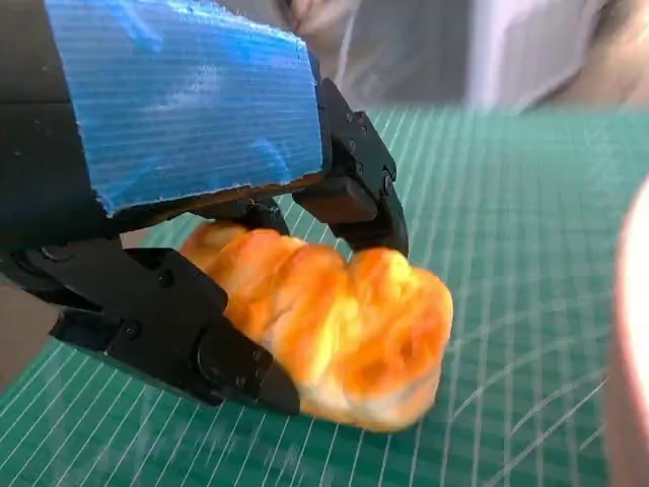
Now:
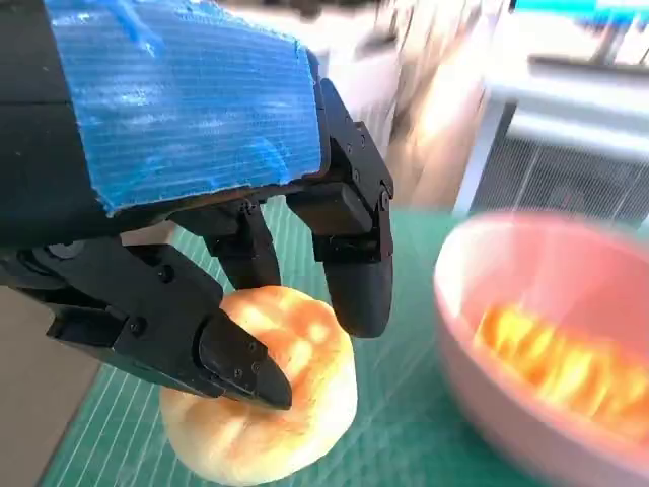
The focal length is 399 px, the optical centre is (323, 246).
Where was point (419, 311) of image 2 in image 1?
[581, 307]
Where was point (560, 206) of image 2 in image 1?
out of view
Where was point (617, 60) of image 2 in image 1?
out of view
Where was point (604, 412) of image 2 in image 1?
out of view
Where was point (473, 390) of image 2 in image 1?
out of view
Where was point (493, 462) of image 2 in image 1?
out of view
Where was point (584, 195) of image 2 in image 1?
out of view
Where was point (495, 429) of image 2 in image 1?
out of view
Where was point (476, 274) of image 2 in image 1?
out of view
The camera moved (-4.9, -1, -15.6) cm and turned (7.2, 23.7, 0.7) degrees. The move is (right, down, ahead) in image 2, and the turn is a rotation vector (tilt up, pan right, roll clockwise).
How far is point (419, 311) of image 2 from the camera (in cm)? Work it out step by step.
Same point in image 1: (581, 307)
Lens distortion: small
With the camera's turn undone = (581, 307) rotated by (-7.2, -23.7, -0.7) degrees = (392, 345)
Disparity in y = 345 - 311 = 34 px
Pixels from centre = 345 - 246 = 99 px
Depth = (focal length * move down - pixels from centre * move ahead) / disparity = (399 * (-1) - 99 * (-15.6)) / 34 = (-399 - (-1544.4)) / 34 = 1145.4 / 34 = 33.7 cm
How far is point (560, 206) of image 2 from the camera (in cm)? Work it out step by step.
Same point in image 1: out of view, so can't triangulate
Depth: about 126.2 cm
